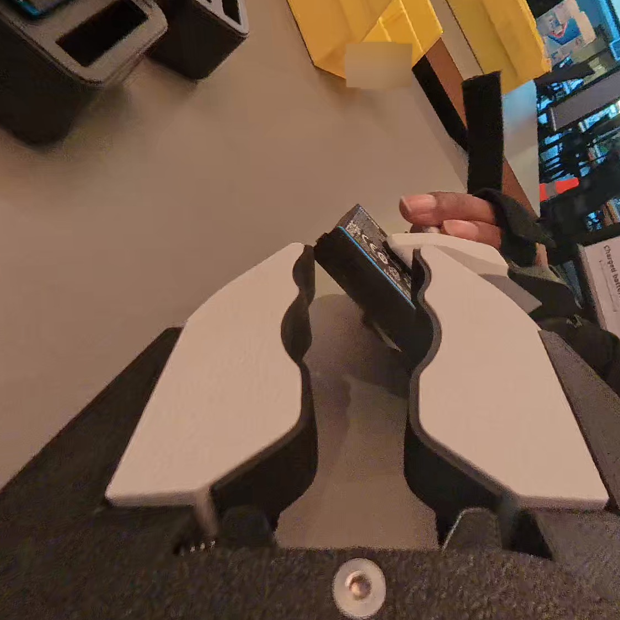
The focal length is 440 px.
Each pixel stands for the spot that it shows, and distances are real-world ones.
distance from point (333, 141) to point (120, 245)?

24.2 centimetres

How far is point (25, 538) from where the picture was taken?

6.4 centimetres

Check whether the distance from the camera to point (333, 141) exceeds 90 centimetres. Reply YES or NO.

NO

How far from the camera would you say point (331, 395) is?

28.8 centimetres

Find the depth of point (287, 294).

10.4 centimetres

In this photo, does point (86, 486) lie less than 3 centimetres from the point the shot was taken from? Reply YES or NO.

NO

